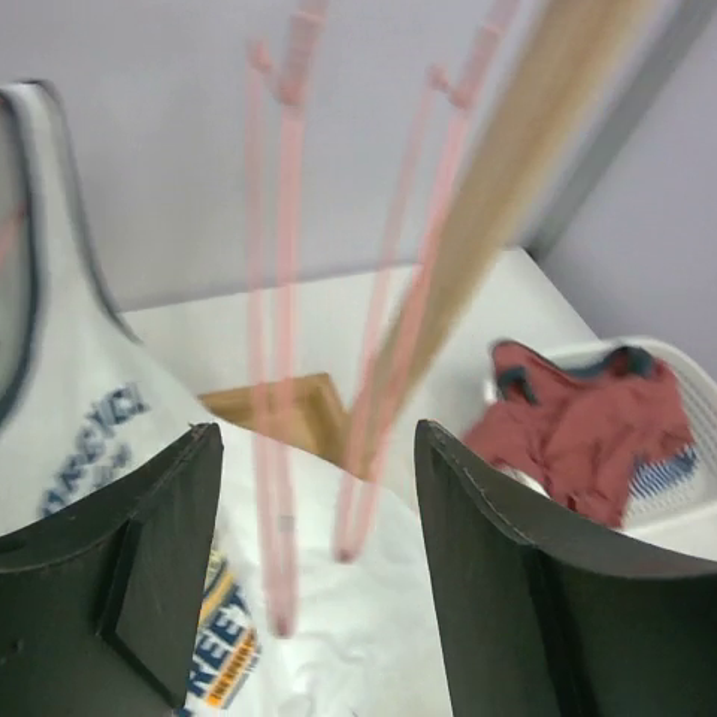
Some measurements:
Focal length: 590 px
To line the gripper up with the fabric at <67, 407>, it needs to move 16 cm to the left.
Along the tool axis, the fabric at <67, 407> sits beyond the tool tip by 14 cm.
